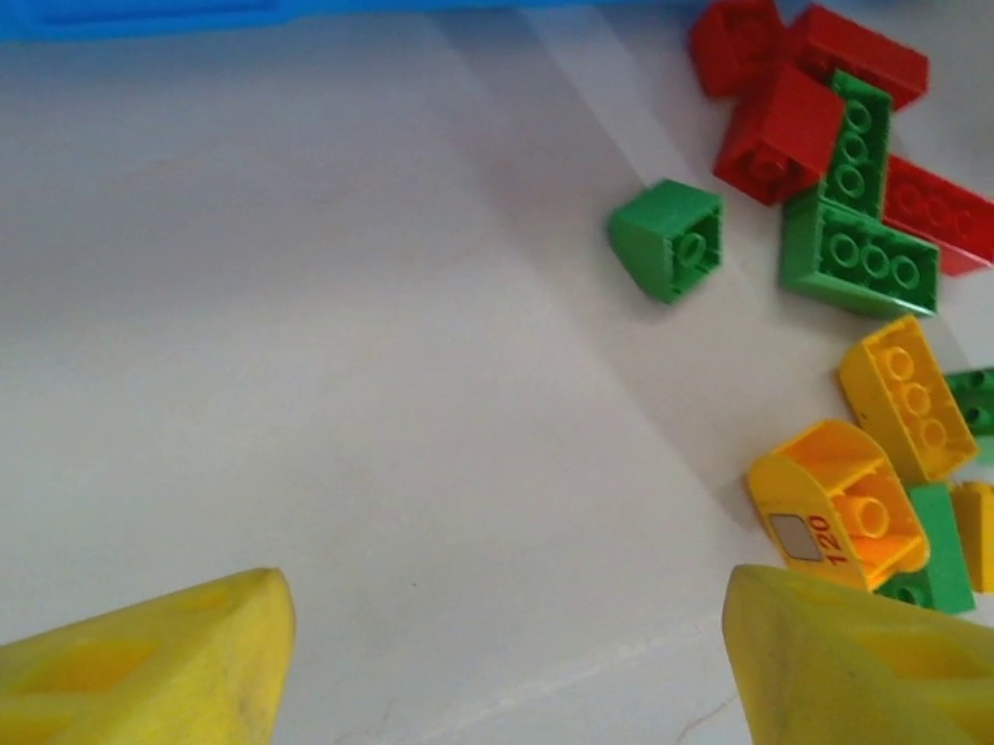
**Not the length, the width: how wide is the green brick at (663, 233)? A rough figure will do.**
4 cm

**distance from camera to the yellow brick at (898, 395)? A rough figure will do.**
Roughly 25 cm from the viewpoint.

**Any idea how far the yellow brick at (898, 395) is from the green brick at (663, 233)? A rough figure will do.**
Straight line: 12 cm.

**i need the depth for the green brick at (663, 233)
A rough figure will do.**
Maybe 21 cm.

